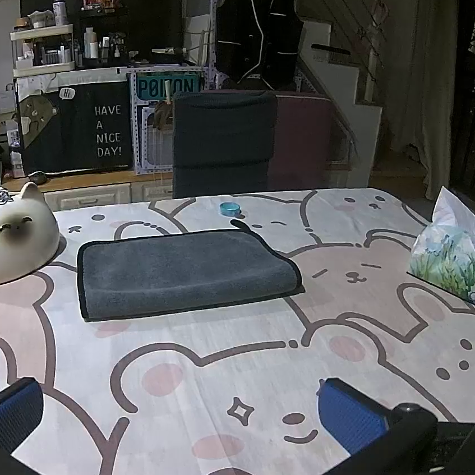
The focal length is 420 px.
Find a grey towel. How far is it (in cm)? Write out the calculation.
Position in the image: (142, 276)
Edge pixels: (78, 283), (293, 262)
Span in pixels = √((293 − 78)² + (283 − 262)²) = 216 px
Actual span ≈ 30.4 cm
Depth = focal length × actual span ÷ span in pixels = 420 × 30.4 ÷ 216 = 59.1 cm
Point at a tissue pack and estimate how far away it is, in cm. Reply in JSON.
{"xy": [451, 258], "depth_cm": 55.8}
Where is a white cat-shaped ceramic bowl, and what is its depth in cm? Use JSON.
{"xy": [2, 240], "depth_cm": 56.2}
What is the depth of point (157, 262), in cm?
62.3
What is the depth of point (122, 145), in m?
2.252
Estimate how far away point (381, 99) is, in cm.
252.7
